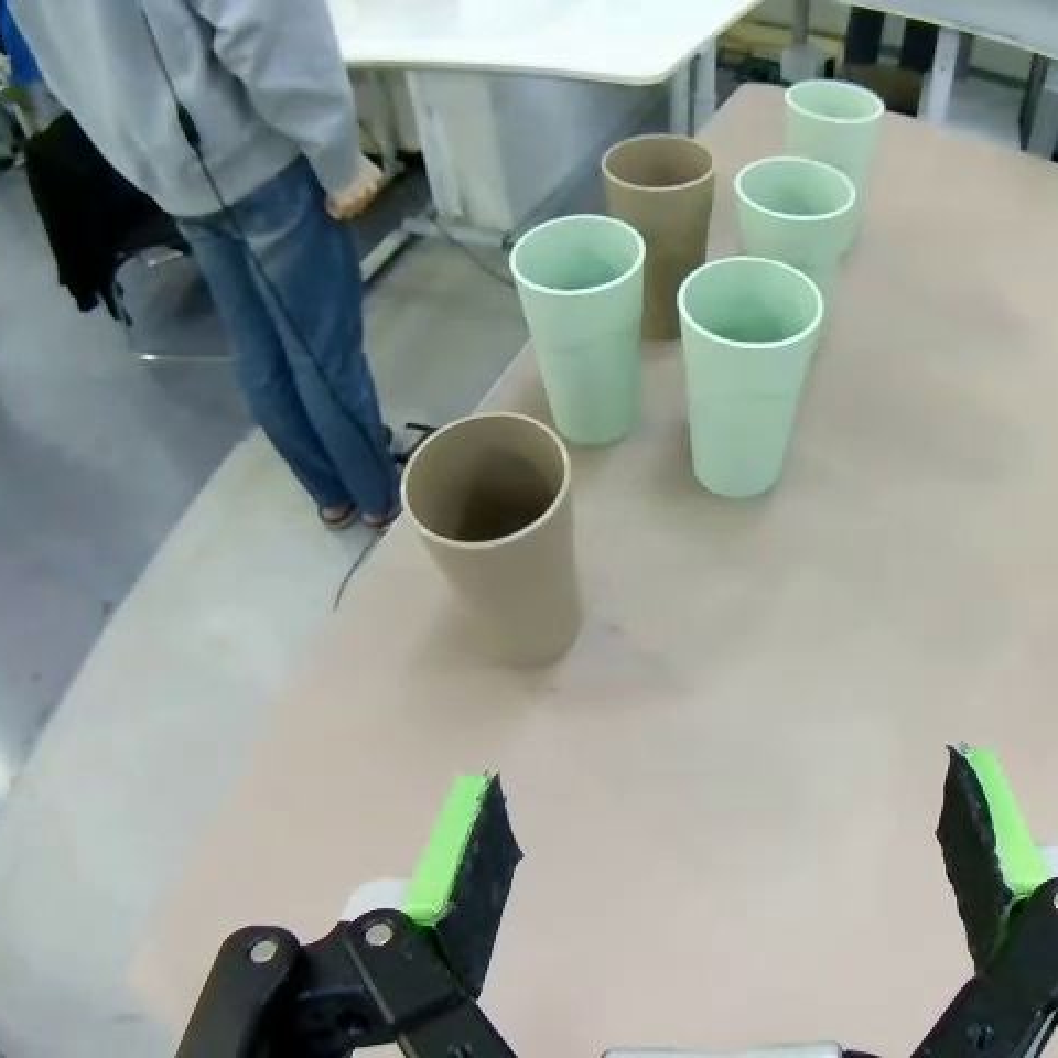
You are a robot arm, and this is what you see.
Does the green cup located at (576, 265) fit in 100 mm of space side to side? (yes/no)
Yes.
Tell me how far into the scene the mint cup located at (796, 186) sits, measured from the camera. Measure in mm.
579 mm, roughly.
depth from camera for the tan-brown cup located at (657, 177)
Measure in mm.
About 608 mm from the camera.
